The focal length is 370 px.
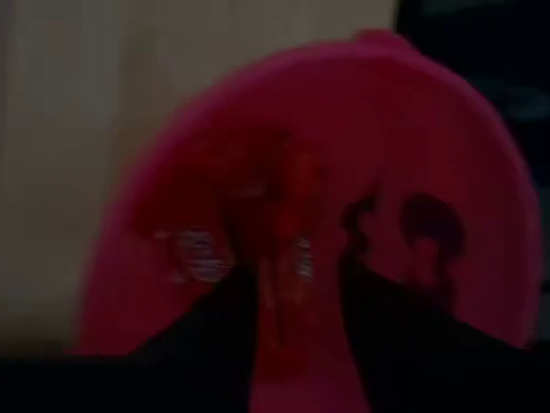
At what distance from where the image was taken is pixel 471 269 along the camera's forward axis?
142mm

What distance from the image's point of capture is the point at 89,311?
7.9cm

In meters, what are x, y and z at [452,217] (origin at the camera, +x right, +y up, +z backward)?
(0.069, -0.004, -0.145)

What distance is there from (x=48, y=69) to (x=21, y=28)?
0.062ft

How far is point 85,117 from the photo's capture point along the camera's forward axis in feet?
0.569

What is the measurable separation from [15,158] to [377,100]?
0.158m

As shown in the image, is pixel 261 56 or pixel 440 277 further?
pixel 261 56

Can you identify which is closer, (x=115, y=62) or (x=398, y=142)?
(x=398, y=142)

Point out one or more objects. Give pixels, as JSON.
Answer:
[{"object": "red bar", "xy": [285, 248]}]

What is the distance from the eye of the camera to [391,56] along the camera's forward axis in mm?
96

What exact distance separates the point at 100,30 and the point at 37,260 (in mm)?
113

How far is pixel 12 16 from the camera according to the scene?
0.157 meters

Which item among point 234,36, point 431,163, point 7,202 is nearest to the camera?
point 431,163

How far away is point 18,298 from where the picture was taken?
17.3 cm

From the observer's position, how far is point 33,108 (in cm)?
16.5

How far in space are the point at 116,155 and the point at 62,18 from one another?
0.064 m

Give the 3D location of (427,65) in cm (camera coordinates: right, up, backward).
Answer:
(4.1, 3.8, -10.1)

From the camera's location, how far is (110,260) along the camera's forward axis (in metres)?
0.082
